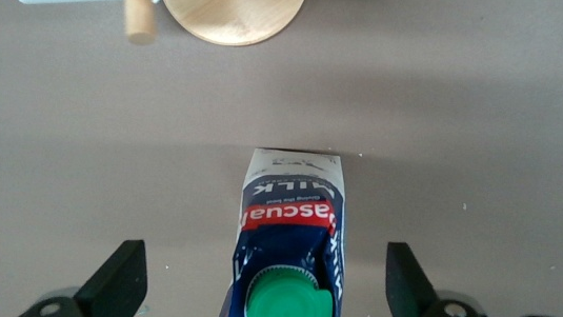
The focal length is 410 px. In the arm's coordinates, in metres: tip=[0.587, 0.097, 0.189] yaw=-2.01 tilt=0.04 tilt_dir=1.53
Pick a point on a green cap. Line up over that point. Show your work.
Green cap: pixel (289, 312)
Spot straight below the gripper: (268, 255)
Gap right in the image ≈ 0.010 m
Gap up in the image ≈ -0.019 m
Image right, in the arm's axes = (cos(yaw), sin(yaw)) = (cos(-2.01), sin(-2.01)) = (-0.425, -0.905)
Image up, in the arm's axes = (-sin(yaw), cos(yaw)) = (0.905, -0.425)
Move = gap right × image right + gap up × image up = 0.010 × (-0.425, -0.905) + (-0.019) × (0.905, -0.425) = (-0.021, -0.001) m
New position = tip + move = (0.587, 0.097) + (-0.021, -0.001) = (0.566, 0.096) m
Length of the move = √((-0.021)² + (-0.001)²) = 0.021 m
Lined up before moving (within 0.02 m)? 0.021 ≥ 0.02, so no
